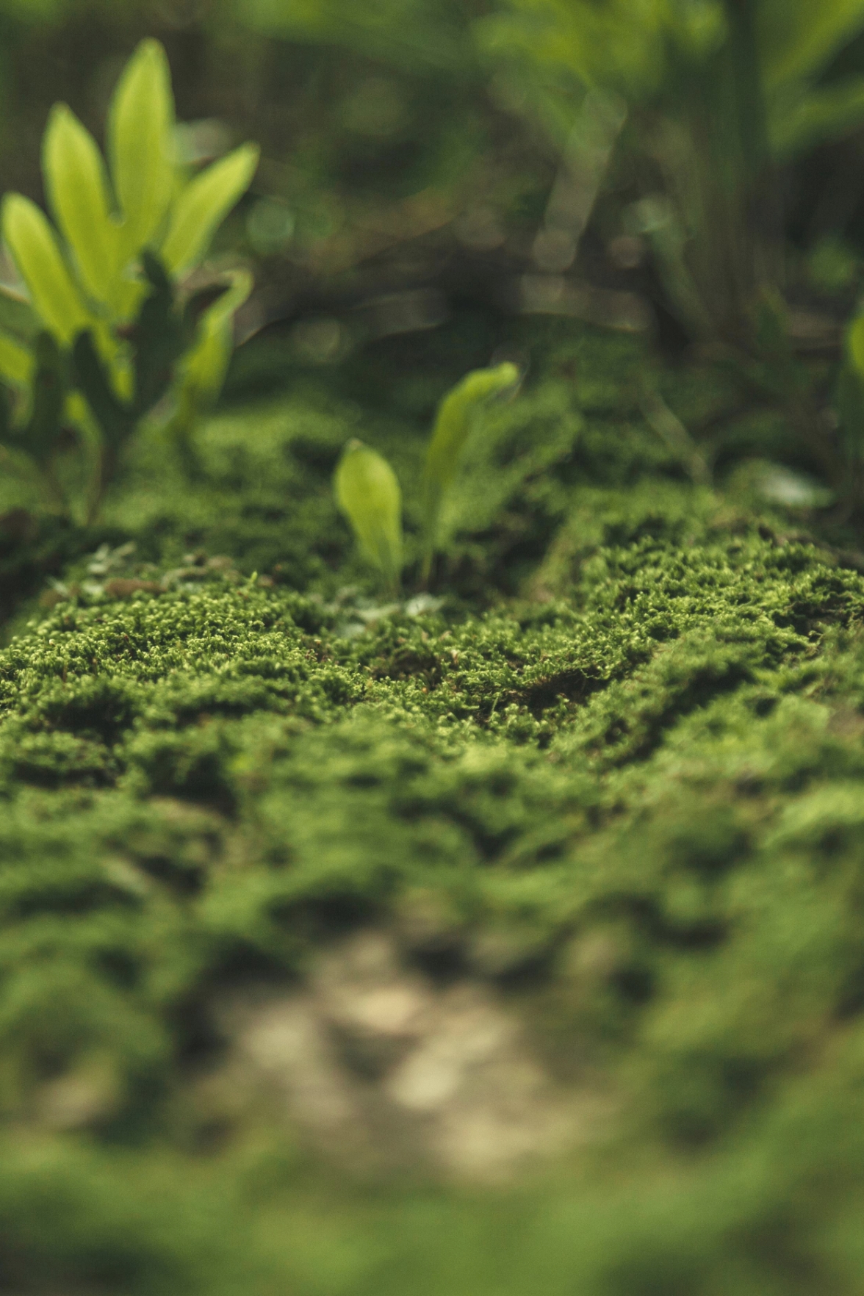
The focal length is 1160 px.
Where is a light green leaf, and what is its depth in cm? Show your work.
Pixel: (142, 147)
Edges: (134, 256), (147, 40)
Apparent size = √((147 − 134)² + (256 − 40)²) = 216 px
True size ≈ 3.6 cm
Depth = focal length × true size ÷ apparent size = 1160 × 3.6 ÷ 216 = 19.3 cm
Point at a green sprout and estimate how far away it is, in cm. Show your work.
Pixel: (438, 477)
Edges: (361, 547), (508, 361)
Apparent size = √((508 − 361)² + (547 − 361)²) = 237 px
True size ≈ 3.6 cm
Depth = focal length × true size ÷ apparent size = 1160 × 3.6 ÷ 237 = 17.6 cm
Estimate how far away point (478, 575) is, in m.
0.19
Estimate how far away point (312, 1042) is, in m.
0.11
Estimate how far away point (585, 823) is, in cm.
13.4
